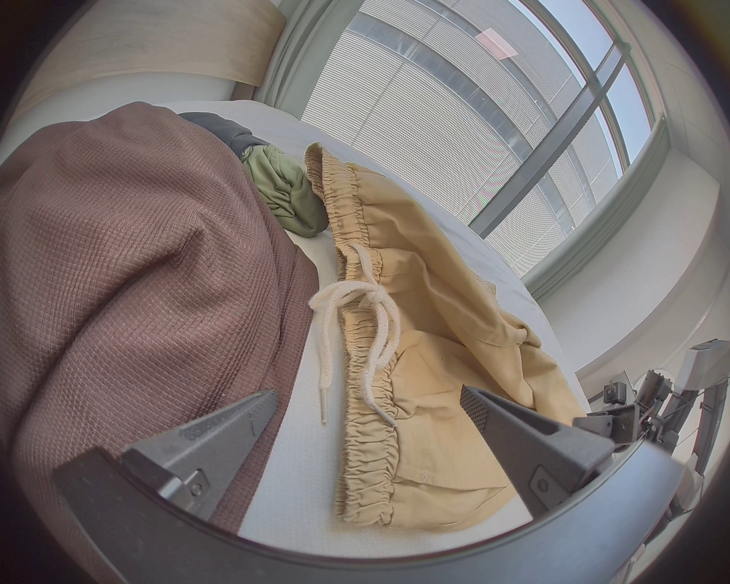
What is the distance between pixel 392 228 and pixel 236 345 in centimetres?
12.8

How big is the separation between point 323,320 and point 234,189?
0.423 feet

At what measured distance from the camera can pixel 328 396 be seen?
111 mm

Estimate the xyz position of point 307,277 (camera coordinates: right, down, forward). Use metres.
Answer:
(-0.045, -0.011, 0.152)

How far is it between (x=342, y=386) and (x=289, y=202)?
0.178 metres

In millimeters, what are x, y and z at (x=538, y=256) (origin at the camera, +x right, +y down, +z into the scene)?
(1525, -316, 1362)

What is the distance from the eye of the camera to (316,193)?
17.8 centimetres

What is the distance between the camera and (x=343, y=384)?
120mm

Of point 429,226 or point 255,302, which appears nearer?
point 255,302

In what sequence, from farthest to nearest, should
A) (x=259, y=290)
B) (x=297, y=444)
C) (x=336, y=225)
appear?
(x=336, y=225) → (x=259, y=290) → (x=297, y=444)

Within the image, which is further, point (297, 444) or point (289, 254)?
point (289, 254)

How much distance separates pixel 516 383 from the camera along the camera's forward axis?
0.154m

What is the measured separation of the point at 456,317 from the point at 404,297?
44 mm

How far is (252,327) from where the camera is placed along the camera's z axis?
0.094 meters

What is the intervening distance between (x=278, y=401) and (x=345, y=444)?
4.5 centimetres

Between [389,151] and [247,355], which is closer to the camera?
[247,355]

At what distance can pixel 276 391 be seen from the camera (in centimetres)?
9.2

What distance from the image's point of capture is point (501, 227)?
1233mm

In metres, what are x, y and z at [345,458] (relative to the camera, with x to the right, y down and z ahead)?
(-0.010, 0.090, 0.086)

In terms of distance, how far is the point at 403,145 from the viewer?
3.177 ft

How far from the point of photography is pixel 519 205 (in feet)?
3.607

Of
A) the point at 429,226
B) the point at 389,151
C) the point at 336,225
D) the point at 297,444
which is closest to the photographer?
the point at 297,444

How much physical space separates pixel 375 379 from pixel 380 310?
0.046m
